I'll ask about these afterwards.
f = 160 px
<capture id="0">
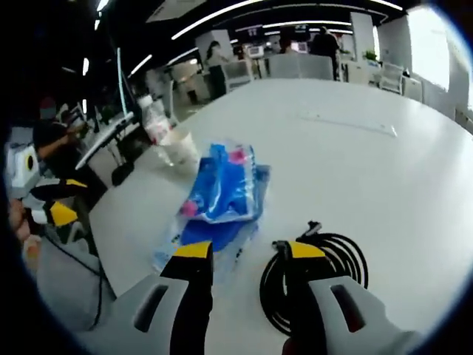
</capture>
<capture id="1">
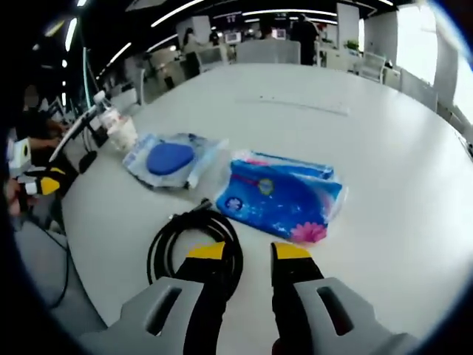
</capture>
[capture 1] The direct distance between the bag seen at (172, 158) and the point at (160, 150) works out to 0.048 metres.
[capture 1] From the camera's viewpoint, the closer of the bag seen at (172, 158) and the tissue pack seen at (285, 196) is the tissue pack.
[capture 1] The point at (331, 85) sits 0.436 metres from the camera.
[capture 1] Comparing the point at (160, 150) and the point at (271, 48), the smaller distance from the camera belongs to the point at (160, 150).
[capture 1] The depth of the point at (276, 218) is 0.160 metres.
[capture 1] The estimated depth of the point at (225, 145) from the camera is 0.260 metres.
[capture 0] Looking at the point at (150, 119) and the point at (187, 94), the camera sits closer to the point at (150, 119).
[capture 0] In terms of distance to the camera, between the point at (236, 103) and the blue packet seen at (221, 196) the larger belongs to the point at (236, 103).
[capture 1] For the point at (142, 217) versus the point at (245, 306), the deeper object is the point at (142, 217).
